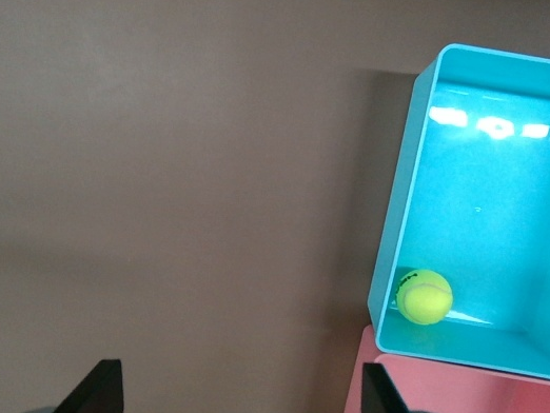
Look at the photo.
How far is the ball at [424, 296] from me, looking through this camera? Approximately 47.5 cm.
What is the distance between the blue bin at [395, 233] and the ball at [424, 296], measured point to point? Approximately 9.2 cm.
Quick one: depth of the blue bin at [395, 233]? Approximately 44.7 cm.
